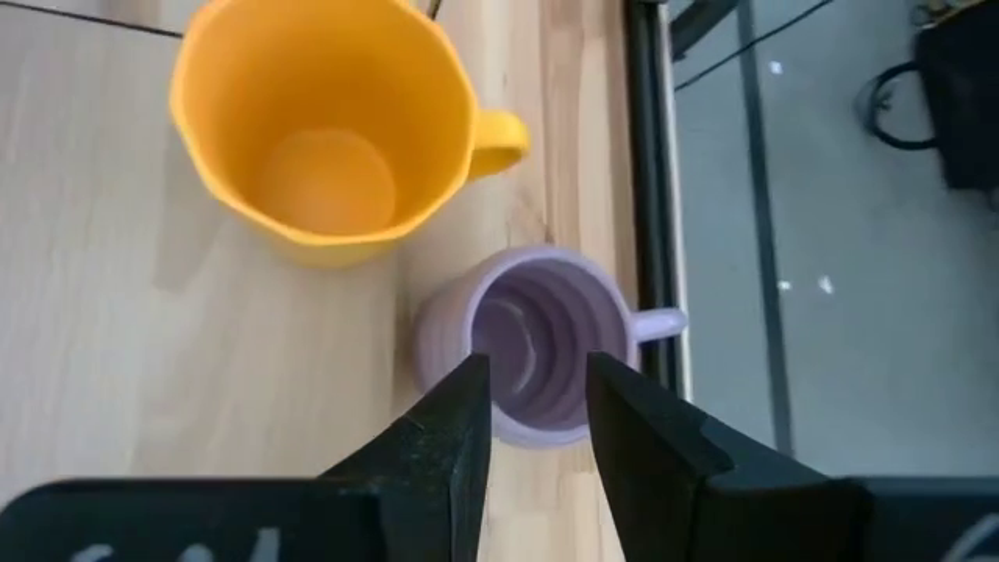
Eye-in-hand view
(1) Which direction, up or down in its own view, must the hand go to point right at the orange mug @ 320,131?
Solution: Move up in the image.
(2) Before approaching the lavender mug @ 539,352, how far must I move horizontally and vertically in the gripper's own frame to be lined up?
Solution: It's 13 millimetres right and 80 millimetres down in the gripper's frame.
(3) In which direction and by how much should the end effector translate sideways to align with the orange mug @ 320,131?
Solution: Approximately 93 millimetres left.
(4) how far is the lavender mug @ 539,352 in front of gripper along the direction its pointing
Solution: The lavender mug @ 539,352: 158 millimetres.
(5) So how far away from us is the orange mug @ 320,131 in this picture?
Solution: I'd say 234 millimetres.
